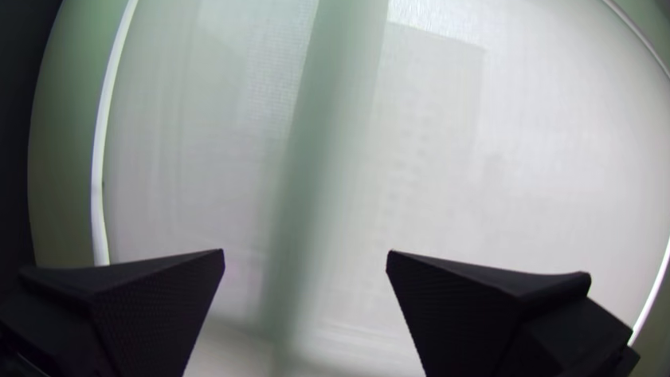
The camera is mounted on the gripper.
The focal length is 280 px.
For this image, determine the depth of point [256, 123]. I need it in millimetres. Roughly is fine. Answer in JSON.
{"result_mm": 453}
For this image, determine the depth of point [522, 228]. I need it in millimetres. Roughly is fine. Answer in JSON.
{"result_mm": 429}
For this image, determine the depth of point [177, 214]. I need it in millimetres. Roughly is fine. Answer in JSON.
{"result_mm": 488}
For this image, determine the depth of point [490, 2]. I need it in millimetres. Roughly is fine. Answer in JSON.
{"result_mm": 369}
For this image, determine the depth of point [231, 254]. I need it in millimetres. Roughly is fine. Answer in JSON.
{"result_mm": 487}
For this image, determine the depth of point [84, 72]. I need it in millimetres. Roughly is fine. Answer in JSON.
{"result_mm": 459}
